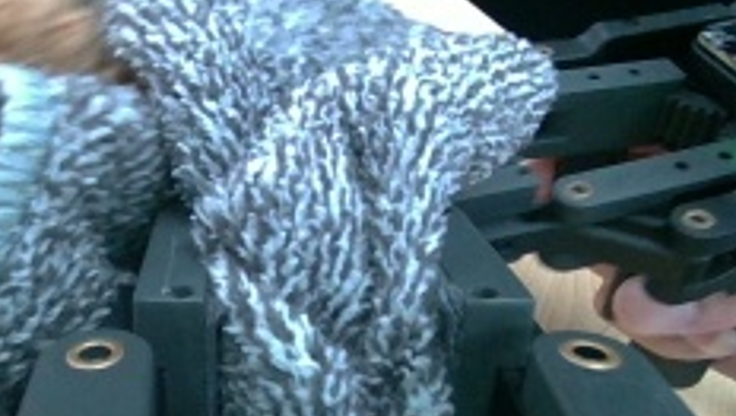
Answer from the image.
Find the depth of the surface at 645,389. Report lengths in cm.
7.1 centimeters

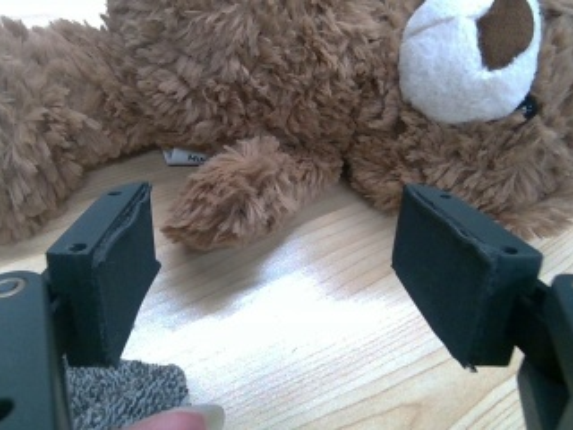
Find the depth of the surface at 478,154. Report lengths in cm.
18.8 centimeters

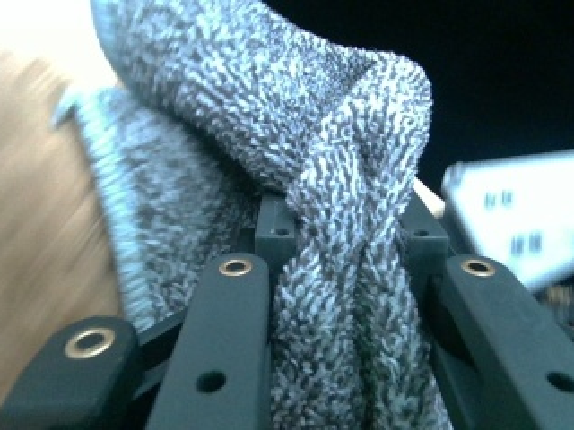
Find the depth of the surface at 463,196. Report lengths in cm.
14.6 centimeters

